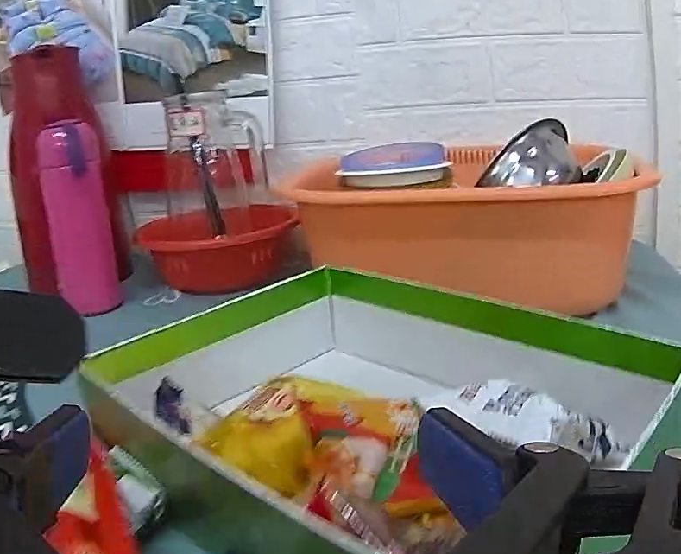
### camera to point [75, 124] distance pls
Somewhere near 53.7 centimetres.

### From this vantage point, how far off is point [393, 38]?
Somewhere near 63.5 centimetres.

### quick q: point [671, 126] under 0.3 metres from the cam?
no

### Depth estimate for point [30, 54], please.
Close to 57.9 centimetres.

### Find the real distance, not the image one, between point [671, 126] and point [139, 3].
approx 59.5 centimetres

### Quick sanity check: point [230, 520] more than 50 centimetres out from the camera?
no

